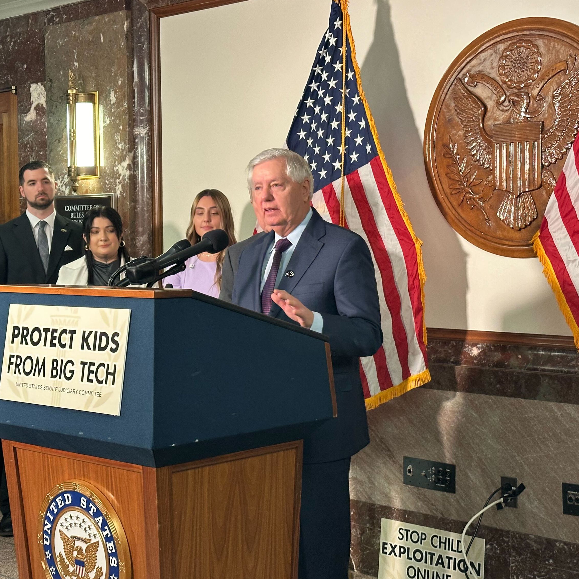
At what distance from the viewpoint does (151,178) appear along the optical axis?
4.26 metres

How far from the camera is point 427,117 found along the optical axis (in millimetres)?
3357

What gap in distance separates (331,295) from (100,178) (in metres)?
2.71

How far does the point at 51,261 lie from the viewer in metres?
4.01

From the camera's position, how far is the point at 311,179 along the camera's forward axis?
2.24m

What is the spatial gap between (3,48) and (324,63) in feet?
8.27

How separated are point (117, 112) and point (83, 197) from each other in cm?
54

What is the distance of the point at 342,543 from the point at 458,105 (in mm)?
2012

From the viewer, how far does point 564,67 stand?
3.02m

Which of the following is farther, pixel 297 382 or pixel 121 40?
pixel 121 40

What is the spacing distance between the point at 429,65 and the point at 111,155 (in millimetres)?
1956

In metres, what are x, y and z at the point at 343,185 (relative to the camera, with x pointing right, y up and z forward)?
(0.24, 0.46, 3.32)

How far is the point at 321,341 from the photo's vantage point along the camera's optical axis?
1603mm

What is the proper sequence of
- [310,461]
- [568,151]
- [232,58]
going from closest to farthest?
[310,461]
[568,151]
[232,58]

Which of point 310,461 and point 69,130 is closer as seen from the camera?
point 310,461

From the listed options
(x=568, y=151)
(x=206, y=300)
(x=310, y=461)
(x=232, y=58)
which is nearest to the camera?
(x=206, y=300)

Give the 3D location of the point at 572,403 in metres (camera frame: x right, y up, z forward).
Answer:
(1.14, -0.46, 3.01)

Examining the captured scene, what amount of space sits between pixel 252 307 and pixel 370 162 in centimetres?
139

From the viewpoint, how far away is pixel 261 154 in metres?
2.16

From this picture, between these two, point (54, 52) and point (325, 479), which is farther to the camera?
point (54, 52)

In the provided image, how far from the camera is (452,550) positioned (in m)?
3.27

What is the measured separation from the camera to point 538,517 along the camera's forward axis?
121 inches

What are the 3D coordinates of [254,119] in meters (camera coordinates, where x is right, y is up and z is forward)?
(-0.18, 0.89, 3.91)
